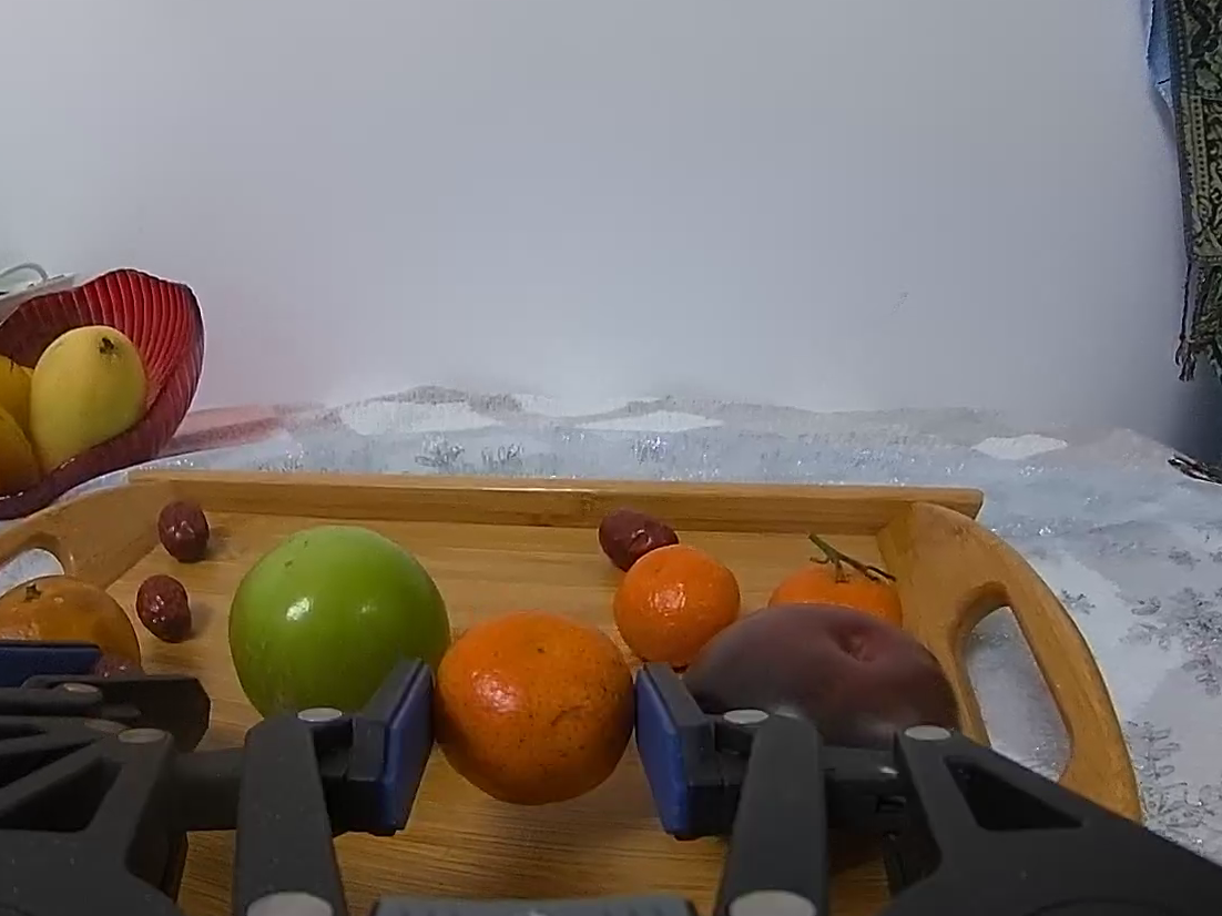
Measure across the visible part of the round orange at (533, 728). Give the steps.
Physical size ~ 3.4 cm
Opposite edges: (533, 612), (533, 803)
Size in the image = 803 - 612 = 191 px
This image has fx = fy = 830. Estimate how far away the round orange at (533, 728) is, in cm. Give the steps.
Depth = focal length * physical size / size in the image = 830 * 3.4 / 191 = 14.8 cm
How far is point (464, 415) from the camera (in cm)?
56.8
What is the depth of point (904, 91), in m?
0.488
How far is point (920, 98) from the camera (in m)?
0.487
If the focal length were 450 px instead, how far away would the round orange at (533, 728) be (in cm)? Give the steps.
Depth = focal length * physical size / size in the image = 450 * 3.4 / 191 = 8.0 cm
